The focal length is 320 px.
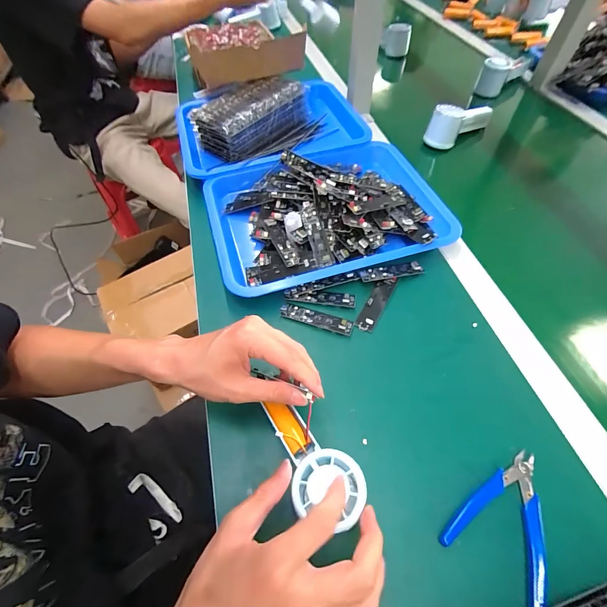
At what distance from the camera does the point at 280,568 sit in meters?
0.196

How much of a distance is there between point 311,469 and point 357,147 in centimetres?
51.6

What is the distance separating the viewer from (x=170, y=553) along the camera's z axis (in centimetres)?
37.0

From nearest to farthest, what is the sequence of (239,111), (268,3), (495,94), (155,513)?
1. (155,513)
2. (239,111)
3. (495,94)
4. (268,3)

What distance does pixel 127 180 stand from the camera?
3.395 ft

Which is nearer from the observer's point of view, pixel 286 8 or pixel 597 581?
pixel 597 581

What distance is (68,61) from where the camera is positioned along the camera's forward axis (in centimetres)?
80.3

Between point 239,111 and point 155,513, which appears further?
point 239,111

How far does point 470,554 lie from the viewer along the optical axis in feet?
0.893

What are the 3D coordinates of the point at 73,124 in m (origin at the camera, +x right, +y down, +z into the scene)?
(-0.716, -0.558, 1.005)

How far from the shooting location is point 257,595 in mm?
192

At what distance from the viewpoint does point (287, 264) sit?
40.9cm

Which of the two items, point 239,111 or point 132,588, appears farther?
point 239,111

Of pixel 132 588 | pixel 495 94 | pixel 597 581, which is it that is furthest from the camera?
pixel 495 94

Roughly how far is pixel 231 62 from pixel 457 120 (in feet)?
1.368

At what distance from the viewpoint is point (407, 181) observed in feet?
1.686

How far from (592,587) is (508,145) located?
2.844ft

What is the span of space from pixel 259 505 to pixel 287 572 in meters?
0.054

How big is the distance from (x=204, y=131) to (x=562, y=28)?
0.742 meters

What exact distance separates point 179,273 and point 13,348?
0.414 m

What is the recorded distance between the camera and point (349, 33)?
3.561ft

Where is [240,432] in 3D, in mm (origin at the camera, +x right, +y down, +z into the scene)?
(-67, 137, 344)

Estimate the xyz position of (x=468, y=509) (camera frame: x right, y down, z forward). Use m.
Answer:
(0.147, 0.184, 0.288)
